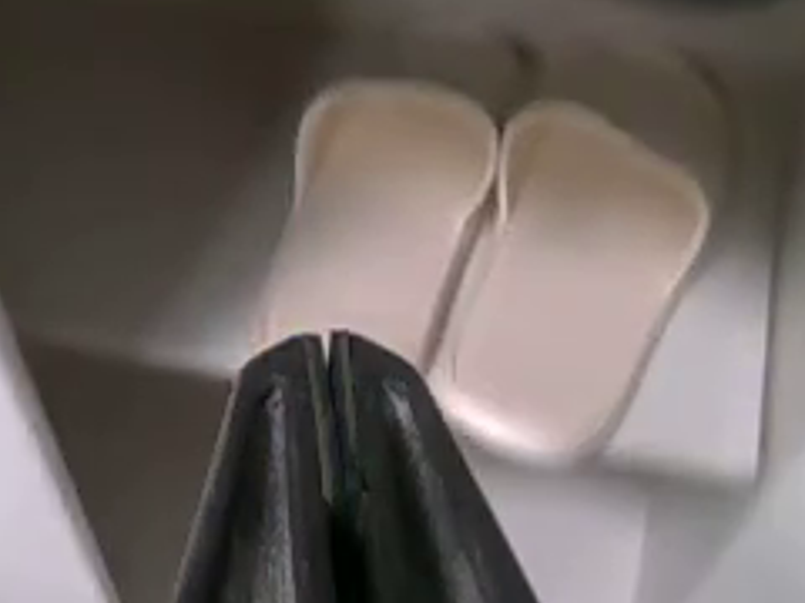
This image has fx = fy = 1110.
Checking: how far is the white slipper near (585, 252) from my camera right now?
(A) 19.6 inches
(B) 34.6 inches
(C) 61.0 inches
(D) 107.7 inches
(A)
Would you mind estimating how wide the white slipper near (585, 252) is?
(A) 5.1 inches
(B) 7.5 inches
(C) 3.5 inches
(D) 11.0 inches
(C)
